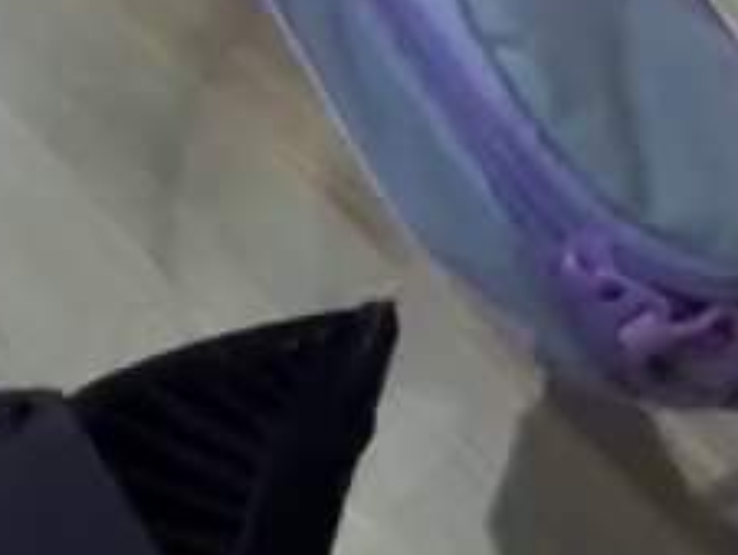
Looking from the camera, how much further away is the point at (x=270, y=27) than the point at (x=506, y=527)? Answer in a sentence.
It's 1.8 inches farther away.
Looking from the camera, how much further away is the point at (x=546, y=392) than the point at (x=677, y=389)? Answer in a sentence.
It's 2.8 inches farther away.
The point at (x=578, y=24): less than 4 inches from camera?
No
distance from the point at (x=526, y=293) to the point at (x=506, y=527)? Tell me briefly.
~3.5 inches
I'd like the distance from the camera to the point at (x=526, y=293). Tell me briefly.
About 9.1 inches.
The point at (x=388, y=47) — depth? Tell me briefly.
Maybe 9.2 inches.
